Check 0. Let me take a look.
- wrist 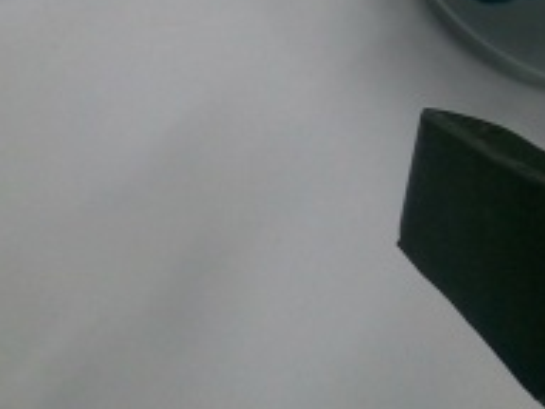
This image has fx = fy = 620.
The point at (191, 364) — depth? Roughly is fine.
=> The point at (191, 364) sits about 172 millimetres away.
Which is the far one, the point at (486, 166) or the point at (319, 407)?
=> The more distant is the point at (319, 407).
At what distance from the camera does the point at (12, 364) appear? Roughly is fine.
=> 158 millimetres.
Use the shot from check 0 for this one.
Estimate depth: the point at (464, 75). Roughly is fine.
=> Its depth is about 240 millimetres.
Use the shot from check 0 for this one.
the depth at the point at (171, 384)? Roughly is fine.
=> That's 168 millimetres.
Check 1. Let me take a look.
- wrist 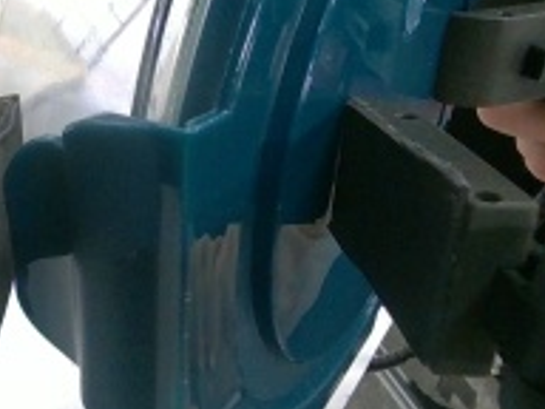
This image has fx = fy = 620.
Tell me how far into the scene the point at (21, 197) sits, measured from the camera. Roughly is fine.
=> Its depth is about 90 millimetres.
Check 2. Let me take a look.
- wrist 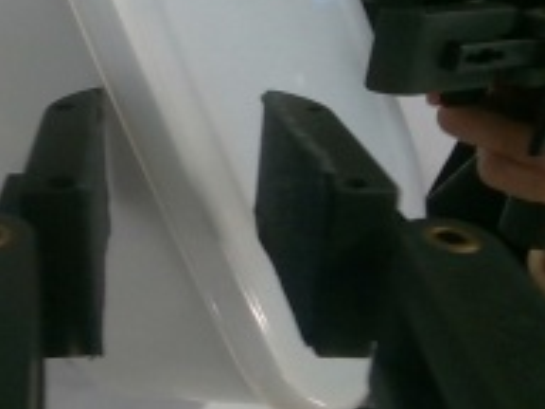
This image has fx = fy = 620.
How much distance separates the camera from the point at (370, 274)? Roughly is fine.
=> Looks like 77 millimetres.
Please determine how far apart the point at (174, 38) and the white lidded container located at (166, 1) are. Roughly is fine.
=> ~7 millimetres
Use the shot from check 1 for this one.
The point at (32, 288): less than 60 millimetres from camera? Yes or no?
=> No.
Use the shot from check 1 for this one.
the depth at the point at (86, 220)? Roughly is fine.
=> About 86 millimetres from the camera.
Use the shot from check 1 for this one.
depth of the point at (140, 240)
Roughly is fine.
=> It's 85 millimetres away.
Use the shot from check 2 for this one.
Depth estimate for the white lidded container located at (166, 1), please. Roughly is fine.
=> Approximately 100 millimetres.
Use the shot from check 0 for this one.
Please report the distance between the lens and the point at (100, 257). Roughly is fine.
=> 176 millimetres.
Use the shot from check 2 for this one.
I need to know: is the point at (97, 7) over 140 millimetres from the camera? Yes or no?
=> No.
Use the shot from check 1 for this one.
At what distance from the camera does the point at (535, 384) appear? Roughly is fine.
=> The point at (535, 384) sits about 81 millimetres away.
